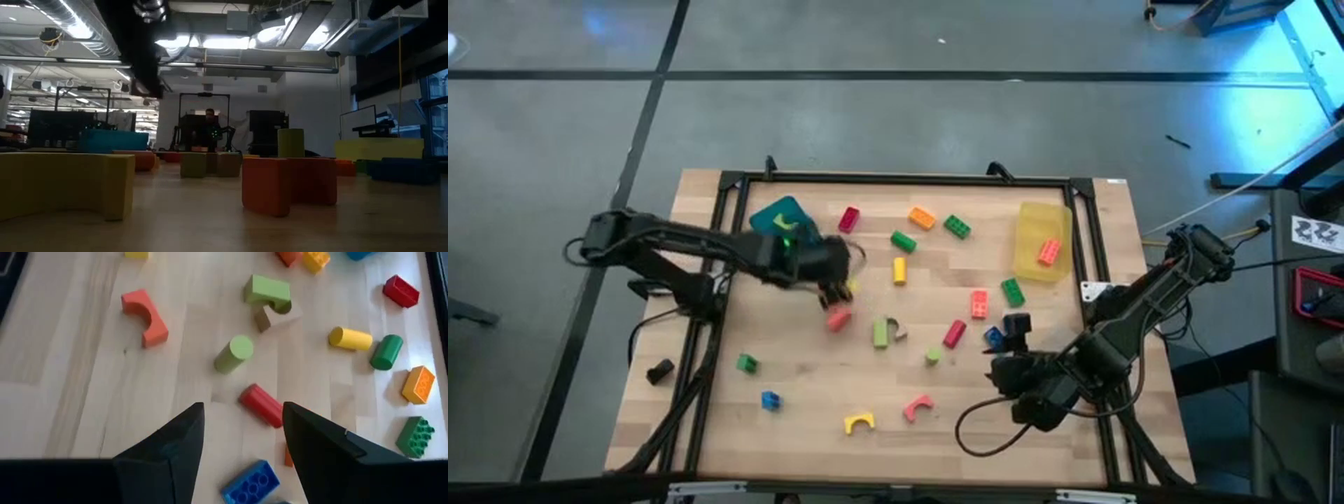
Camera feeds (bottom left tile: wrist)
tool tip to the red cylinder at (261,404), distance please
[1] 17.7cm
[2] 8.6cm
1

